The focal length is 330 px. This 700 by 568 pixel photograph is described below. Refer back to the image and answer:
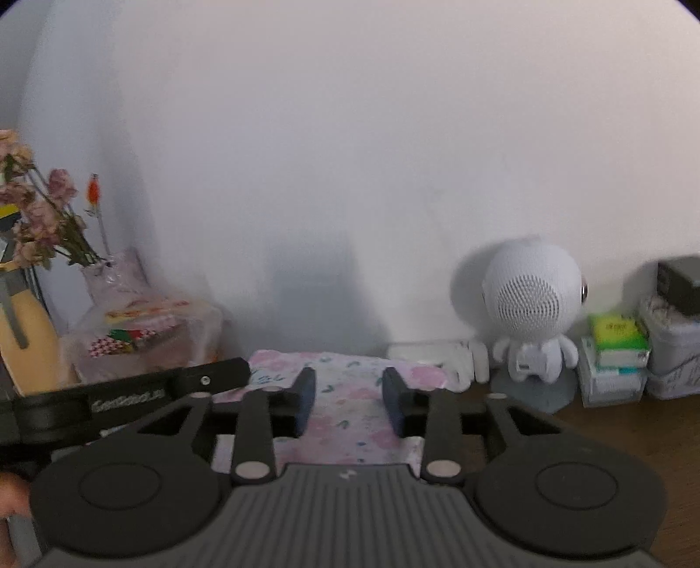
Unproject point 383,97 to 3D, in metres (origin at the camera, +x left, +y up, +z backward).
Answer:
(-0.032, 0.191, -0.270)

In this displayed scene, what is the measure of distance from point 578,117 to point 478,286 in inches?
7.39

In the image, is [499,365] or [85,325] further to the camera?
[85,325]

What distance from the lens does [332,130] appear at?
12.03 inches

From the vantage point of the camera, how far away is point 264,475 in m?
0.054

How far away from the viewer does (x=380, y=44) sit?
0.248 m

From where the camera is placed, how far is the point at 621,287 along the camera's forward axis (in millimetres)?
225

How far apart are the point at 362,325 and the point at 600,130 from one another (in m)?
0.321

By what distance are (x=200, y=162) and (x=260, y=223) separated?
0.471 ft

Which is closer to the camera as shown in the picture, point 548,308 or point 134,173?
point 548,308

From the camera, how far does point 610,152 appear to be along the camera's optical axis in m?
0.193

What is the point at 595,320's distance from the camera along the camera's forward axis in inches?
9.15

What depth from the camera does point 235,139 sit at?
0.363m

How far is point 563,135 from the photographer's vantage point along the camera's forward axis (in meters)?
0.210

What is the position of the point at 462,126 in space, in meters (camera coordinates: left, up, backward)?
(-0.100, 0.151, -0.249)

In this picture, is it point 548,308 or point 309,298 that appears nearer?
point 548,308

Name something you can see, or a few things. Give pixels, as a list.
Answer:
- pink floral folded cloth (350, 393)

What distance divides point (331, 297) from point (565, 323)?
252 millimetres
